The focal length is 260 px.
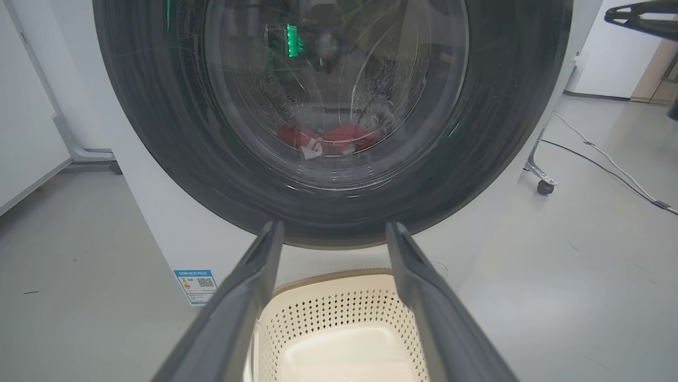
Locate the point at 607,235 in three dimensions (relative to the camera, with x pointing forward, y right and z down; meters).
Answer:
(0.772, 0.836, 0.149)

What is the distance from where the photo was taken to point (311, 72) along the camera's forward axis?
1.146 ft

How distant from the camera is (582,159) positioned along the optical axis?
1.229m

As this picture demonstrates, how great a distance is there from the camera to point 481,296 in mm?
572

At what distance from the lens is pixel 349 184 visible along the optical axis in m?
0.372

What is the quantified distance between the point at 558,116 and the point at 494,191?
206.3 centimetres

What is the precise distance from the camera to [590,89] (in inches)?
96.43

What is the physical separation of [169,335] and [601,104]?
3.372 metres

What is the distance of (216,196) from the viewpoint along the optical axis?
32.8 centimetres

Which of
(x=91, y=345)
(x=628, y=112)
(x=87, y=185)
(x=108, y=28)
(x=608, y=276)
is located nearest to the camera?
(x=108, y=28)

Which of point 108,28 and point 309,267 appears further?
point 309,267

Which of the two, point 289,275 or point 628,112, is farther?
point 628,112

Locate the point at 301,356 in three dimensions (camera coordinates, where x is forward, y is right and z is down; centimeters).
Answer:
(44.6, -6.4, 29.3)

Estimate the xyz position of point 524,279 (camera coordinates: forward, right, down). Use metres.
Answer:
(0.622, 0.453, 0.224)

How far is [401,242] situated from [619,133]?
2390mm

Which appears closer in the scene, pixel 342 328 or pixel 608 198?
pixel 342 328

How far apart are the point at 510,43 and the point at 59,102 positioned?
1199 mm

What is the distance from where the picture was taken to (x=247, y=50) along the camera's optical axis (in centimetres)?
30.1

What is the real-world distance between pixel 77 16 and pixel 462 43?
1.291 ft

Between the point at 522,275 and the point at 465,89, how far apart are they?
1.835ft

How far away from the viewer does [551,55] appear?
0.813 feet

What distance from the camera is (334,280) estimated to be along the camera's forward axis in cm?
43.3

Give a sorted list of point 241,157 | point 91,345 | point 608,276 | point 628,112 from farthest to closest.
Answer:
point 628,112, point 608,276, point 91,345, point 241,157
